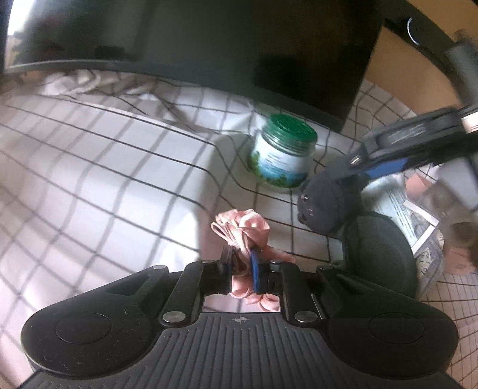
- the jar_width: 7.3 cm.
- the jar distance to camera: 24.7 cm.
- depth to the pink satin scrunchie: 12.5 cm.
